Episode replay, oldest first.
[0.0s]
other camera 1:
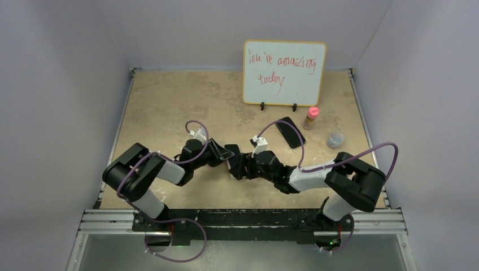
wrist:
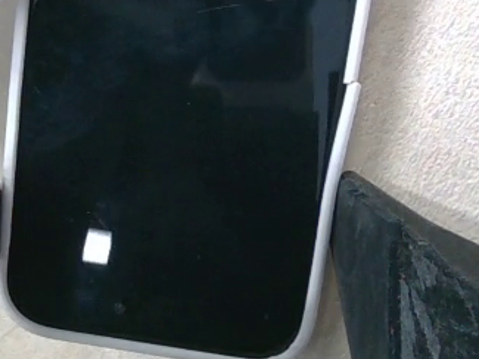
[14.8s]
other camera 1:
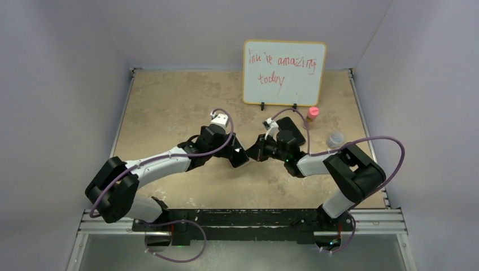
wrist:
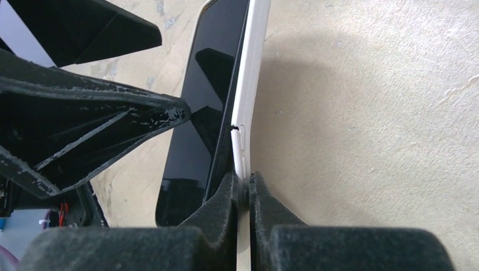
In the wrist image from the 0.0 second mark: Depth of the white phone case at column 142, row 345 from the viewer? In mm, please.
146 mm
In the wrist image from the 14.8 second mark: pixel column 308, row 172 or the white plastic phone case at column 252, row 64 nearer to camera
The white plastic phone case at column 252, row 64
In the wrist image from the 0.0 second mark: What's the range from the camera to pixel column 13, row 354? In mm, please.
210 mm
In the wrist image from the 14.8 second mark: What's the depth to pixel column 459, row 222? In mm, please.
125 mm
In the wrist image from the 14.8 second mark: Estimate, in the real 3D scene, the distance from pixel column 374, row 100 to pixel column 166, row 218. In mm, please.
137 mm
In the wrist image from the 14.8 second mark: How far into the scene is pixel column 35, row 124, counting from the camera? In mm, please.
129 mm
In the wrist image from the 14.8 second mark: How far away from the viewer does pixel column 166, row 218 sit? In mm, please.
167 mm
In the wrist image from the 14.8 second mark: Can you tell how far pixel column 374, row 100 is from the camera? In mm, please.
160 mm
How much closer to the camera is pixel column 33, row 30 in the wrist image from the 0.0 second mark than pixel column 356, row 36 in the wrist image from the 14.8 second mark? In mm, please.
37 mm
